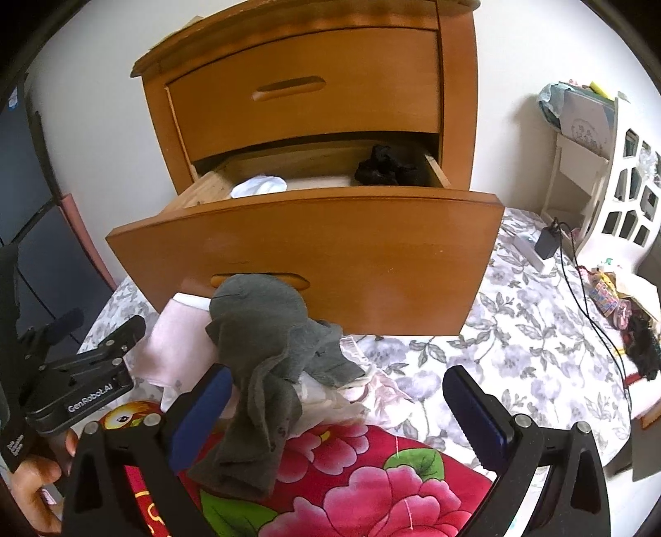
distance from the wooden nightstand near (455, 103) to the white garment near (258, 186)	308 mm.
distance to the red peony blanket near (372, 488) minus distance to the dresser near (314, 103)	-148 mm.
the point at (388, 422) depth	205 mm.
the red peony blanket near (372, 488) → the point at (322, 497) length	28 mm.
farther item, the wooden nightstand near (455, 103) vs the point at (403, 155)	The point at (403, 155).
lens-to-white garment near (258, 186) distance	362 mm.
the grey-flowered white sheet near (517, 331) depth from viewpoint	348 mm.
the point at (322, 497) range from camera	101 mm.
